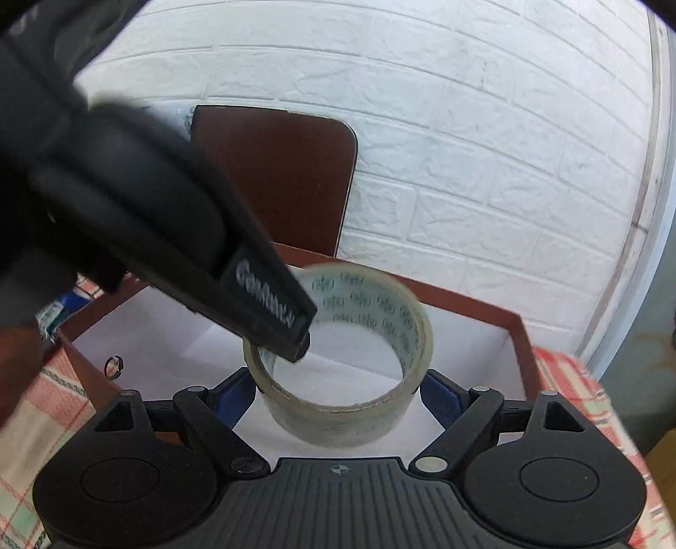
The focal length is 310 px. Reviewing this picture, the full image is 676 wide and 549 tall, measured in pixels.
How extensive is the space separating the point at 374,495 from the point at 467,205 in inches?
22.15

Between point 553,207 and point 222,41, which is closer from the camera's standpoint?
point 222,41

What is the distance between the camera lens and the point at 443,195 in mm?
519

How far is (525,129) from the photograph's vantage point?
0.46 m

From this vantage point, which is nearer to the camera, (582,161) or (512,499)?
(512,499)

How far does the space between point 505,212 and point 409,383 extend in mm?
540

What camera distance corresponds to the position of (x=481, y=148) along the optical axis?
48.1 cm

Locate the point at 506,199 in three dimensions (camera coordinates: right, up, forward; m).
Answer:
(0.310, 0.174, 0.516)

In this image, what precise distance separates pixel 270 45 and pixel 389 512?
0.61m

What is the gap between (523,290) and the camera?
0.59 meters

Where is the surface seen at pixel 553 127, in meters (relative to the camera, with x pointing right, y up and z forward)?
(0.416, 0.325, 0.447)

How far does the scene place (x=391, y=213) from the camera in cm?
53.6

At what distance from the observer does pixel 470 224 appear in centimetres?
53.9

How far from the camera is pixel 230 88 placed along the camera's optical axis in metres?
0.44

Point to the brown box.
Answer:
(469,306)

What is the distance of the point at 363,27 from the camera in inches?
15.61

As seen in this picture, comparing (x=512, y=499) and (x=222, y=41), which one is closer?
(x=512, y=499)

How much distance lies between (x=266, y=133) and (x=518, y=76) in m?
0.48
